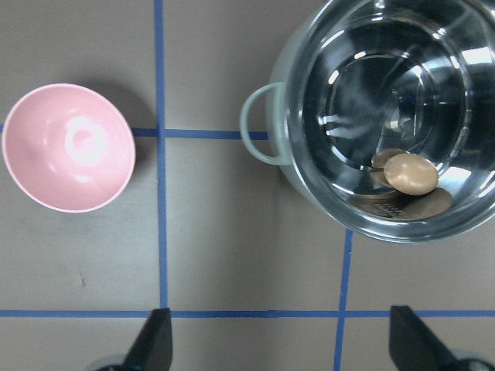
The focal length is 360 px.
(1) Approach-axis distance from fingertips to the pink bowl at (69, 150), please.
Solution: 0.267 m
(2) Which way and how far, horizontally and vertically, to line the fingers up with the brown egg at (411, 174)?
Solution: 0.157 m to the right and 0.048 m up
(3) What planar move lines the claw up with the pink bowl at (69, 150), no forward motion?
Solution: 0.223 m to the left and 0.072 m up
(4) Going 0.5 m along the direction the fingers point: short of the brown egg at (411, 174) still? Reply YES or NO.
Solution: NO
